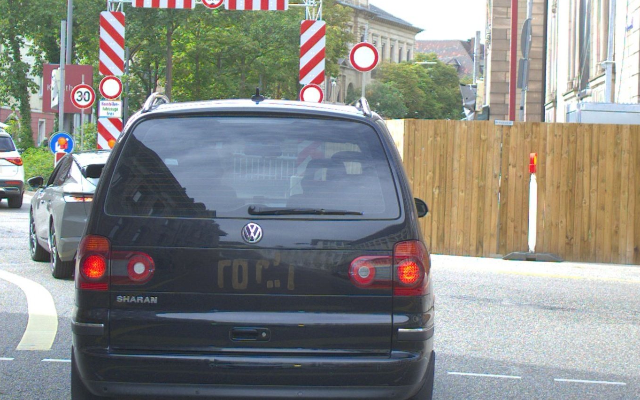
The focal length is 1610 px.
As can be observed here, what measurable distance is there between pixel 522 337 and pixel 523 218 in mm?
10047

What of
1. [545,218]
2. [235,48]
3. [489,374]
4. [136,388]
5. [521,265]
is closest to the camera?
[136,388]

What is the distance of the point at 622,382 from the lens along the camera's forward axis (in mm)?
11034

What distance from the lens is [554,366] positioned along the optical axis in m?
11.8

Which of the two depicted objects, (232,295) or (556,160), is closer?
(232,295)

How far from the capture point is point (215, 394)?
22.9 feet

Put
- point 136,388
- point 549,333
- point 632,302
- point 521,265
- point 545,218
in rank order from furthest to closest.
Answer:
point 545,218 → point 521,265 → point 632,302 → point 549,333 → point 136,388

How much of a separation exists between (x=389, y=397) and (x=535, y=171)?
1672cm

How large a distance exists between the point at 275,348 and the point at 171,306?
490 mm

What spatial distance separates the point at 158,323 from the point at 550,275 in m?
13.2

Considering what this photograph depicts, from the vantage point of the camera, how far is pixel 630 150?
911 inches

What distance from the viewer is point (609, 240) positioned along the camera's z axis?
23155 mm

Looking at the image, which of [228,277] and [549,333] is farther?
[549,333]

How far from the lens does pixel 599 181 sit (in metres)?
23.2

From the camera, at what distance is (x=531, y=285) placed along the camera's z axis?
720 inches

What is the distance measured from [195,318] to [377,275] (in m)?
0.81

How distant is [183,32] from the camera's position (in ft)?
190

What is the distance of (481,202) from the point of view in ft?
77.7

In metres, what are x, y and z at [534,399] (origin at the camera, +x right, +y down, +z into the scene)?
(1.33, 1.24, 10.08)

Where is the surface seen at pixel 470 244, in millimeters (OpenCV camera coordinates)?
(2230, 657, 23834)

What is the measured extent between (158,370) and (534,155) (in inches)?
667

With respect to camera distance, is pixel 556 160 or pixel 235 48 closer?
pixel 556 160

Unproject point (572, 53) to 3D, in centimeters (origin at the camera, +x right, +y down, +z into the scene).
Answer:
(781, -451, 4987)
